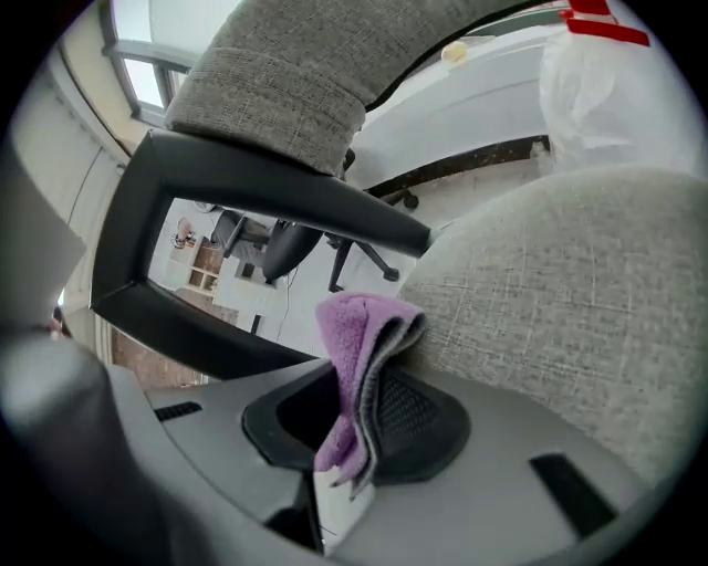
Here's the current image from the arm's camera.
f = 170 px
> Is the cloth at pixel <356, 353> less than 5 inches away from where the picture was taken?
Yes.
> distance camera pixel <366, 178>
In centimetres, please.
The camera is 90.3 centimetres from pixel <366, 178>.
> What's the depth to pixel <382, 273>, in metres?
Pixel <382, 273> sits about 0.799 metres away.
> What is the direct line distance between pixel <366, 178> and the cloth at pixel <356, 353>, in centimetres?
Straight line: 103.3 centimetres.
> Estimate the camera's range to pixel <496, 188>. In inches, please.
That's 18.8 inches.
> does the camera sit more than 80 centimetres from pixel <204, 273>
Yes.
